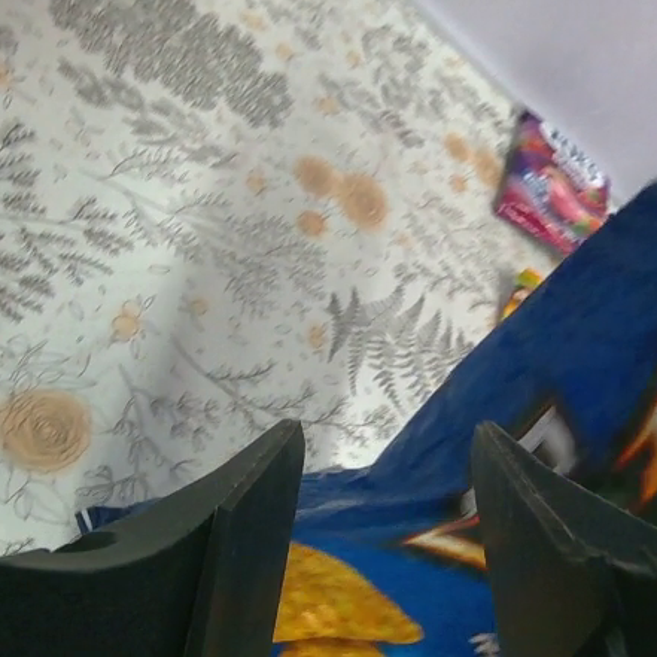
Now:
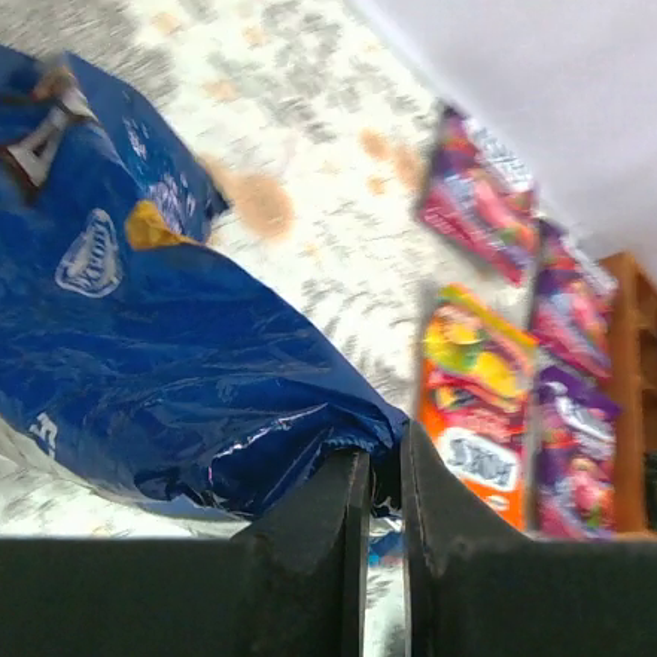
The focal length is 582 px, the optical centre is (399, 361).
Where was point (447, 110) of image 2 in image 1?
[523, 115]
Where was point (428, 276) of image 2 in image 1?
[505, 264]
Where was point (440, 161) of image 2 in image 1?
[517, 161]
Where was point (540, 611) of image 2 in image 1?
on the gripper
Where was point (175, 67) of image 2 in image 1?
[290, 87]
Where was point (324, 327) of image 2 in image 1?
[412, 305]
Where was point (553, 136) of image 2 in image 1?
[626, 135]
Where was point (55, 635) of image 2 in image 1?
on the gripper
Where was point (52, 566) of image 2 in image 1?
on the gripper
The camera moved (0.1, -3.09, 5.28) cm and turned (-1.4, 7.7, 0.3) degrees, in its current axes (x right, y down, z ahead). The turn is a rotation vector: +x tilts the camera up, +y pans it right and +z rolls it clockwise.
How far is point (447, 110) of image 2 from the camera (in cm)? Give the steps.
Same point in image 1: (523, 115)
Lens distortion: small
With the camera's turn undone = (523, 115) rotated by (1.4, -7.7, -0.3) degrees = (443, 103)
Disparity in y = 103 - 110 = -7 px, too small to triangulate
Estimated depth ≈ 54.9 cm
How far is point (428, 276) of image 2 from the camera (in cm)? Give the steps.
Same point in image 1: (505, 264)
Lens distortion: small
With the camera's turn undone = (505, 264) rotated by (1.4, -7.7, -0.3) degrees = (425, 251)
Disparity in y = 251 - 276 = -25 px
Pixels from centre = 251 - 361 = -110 px
Depth = (focal length × move down - pixels from centre × move ahead) / disparity = (582 × (-3.09) - (-110) × 5.28) / (-25) = (-1798.38 - (-580.8)) / (-25) = -1217.58 / (-25) = 48.7 cm
